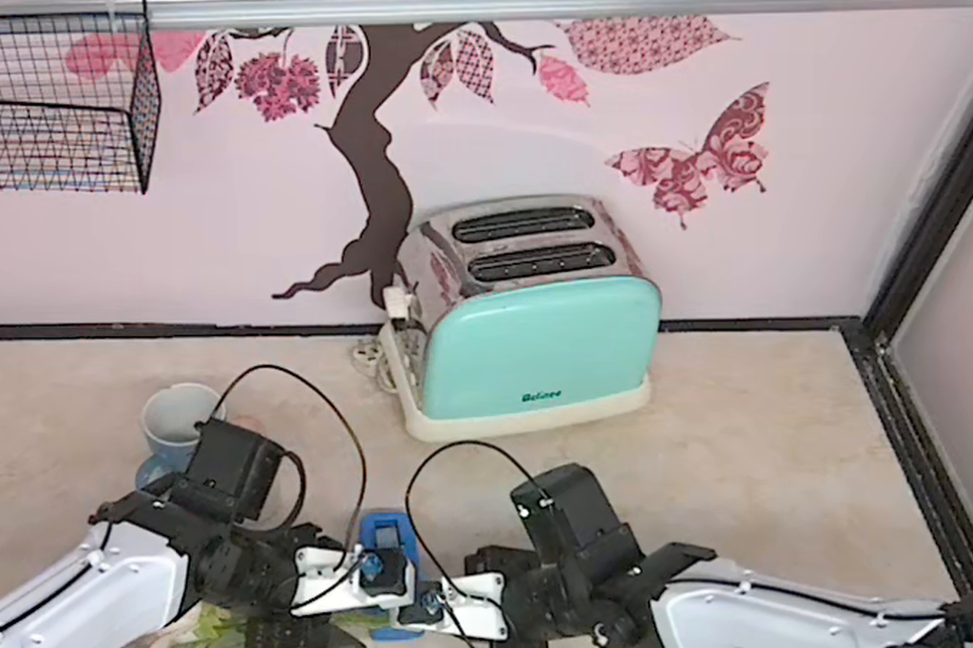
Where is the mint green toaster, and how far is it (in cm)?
(537, 313), 101.0 cm
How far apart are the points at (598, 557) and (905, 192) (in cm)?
71.4
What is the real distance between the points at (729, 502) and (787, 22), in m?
0.476
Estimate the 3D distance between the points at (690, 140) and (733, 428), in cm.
31.5
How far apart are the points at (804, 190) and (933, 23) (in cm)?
20.3
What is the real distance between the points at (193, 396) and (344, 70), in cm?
35.8
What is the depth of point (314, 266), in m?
1.232
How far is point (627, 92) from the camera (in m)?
1.060
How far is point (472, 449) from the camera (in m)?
0.786
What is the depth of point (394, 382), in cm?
114.9
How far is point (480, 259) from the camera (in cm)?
104.8
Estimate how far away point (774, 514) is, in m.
1.070
